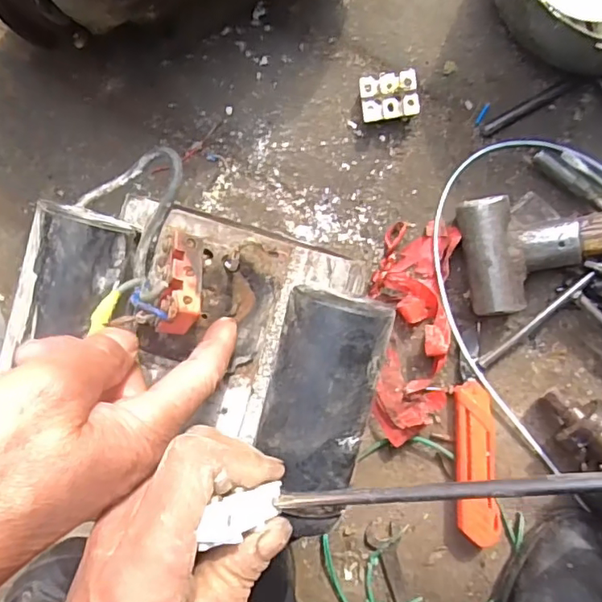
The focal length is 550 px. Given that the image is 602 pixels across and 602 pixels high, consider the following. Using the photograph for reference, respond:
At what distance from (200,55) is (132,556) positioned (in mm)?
397

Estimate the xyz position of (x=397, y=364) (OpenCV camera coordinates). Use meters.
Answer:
(0.083, 0.054, 0.469)

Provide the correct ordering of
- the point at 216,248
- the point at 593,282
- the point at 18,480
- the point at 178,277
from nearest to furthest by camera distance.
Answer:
1. the point at 18,480
2. the point at 178,277
3. the point at 216,248
4. the point at 593,282

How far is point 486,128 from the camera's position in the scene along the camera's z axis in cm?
44.0

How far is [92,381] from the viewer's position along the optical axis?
0.700ft

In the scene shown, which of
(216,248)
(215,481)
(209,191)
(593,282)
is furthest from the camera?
(209,191)

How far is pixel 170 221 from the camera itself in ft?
0.985

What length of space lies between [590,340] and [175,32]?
43.0cm

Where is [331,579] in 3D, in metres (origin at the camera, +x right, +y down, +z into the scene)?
(0.028, 0.252, 0.492)

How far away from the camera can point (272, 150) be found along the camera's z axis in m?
0.460

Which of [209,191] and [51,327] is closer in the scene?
[51,327]

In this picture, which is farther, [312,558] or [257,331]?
[312,558]

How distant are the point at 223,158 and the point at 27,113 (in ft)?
0.582

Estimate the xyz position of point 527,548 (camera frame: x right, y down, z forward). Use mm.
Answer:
(192, 210, 462)

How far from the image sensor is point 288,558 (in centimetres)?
47.7

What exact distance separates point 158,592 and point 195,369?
3.62 inches

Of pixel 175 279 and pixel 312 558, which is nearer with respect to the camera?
pixel 175 279

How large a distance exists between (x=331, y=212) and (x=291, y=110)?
91 mm

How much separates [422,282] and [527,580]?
26.0 centimetres

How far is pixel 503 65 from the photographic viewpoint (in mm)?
441

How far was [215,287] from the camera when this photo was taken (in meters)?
0.301

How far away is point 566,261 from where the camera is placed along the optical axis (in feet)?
1.347

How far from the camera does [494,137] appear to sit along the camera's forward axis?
44.5cm
